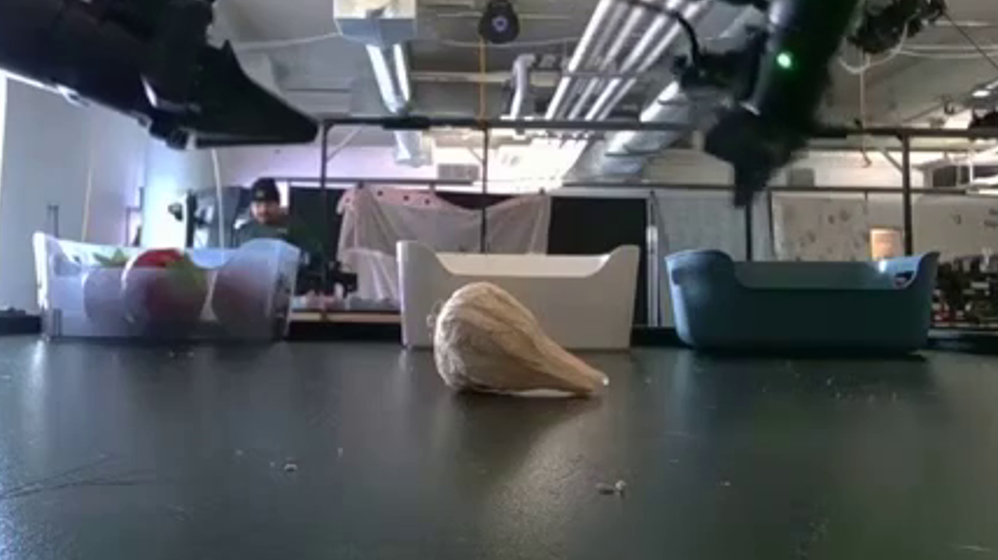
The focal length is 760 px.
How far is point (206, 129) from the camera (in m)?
0.45
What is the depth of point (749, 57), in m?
0.56
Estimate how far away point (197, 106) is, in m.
0.44
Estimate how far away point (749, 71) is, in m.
0.56
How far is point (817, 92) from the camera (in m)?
0.55
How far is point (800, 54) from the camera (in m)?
0.54
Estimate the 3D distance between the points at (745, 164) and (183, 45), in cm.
36.8
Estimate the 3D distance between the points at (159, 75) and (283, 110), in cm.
10.3
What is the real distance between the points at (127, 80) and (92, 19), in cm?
3.8
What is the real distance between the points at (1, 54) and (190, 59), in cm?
12.9
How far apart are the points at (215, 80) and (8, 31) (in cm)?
11.3
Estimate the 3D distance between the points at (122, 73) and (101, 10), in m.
0.04
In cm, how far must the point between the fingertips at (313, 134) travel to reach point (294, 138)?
1.4
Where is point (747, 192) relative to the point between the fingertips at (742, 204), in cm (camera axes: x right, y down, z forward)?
-0.3, -0.9, -1.8
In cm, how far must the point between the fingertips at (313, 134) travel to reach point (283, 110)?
2.8
